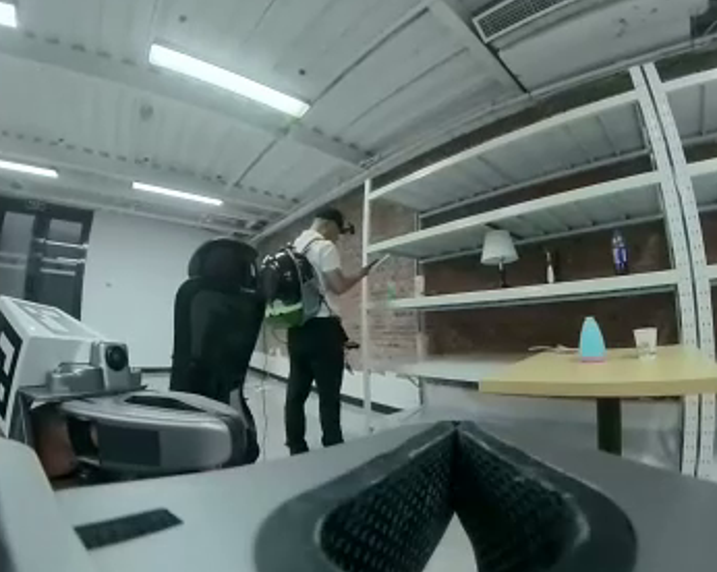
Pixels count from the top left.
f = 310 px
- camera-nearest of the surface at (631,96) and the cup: cup
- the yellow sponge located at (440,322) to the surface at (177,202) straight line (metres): can't see any yellow sponge
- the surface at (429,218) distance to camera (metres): 2.7
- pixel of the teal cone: (591,338)
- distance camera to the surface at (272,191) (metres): 4.7
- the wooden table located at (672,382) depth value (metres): 0.4
